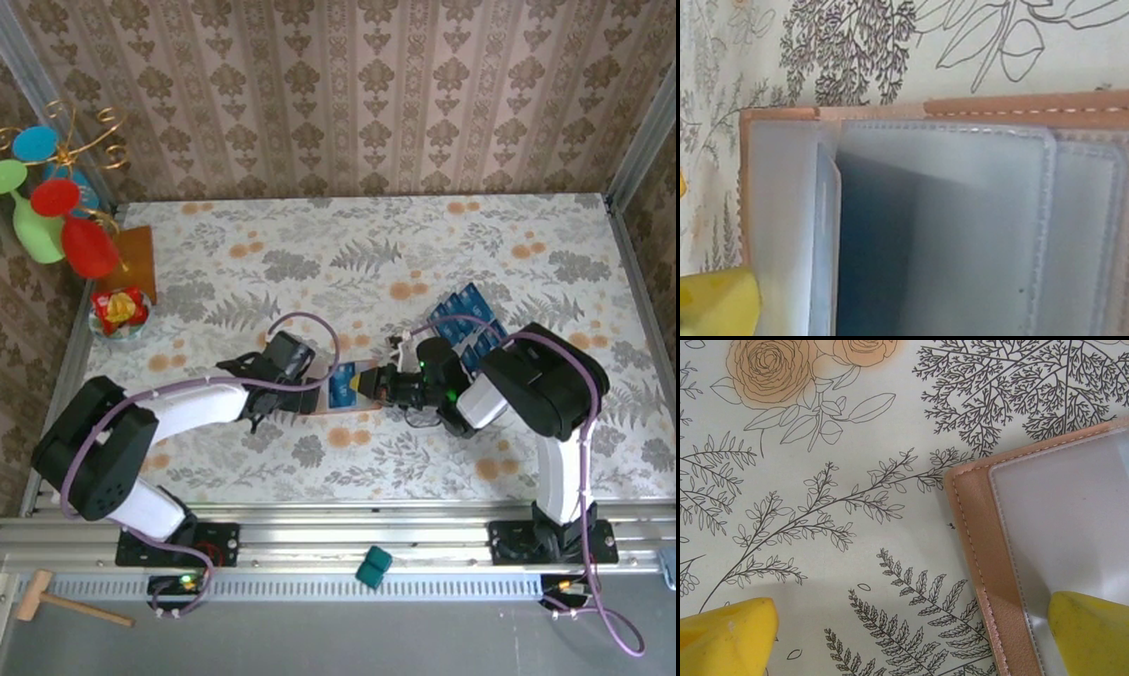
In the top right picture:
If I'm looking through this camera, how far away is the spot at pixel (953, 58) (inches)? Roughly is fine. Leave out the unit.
4

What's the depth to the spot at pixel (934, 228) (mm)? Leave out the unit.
99

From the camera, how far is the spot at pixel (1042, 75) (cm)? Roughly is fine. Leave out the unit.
9

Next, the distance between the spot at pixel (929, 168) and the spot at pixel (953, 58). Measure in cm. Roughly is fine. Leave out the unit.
2

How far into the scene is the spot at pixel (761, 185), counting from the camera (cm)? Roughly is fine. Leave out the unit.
17

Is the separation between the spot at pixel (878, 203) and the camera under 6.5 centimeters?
No.

